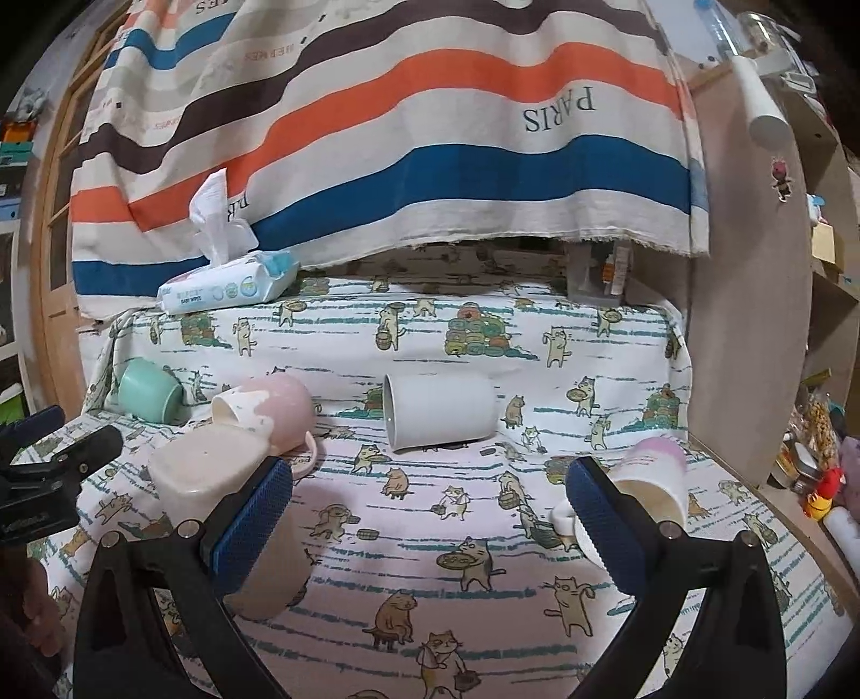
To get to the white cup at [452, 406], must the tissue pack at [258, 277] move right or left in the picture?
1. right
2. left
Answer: 1. right
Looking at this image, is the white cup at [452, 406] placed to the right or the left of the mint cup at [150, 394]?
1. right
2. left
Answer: 1. right
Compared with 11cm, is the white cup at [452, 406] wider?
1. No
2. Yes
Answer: 1. No
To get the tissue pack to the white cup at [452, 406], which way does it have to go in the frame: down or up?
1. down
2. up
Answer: 1. down
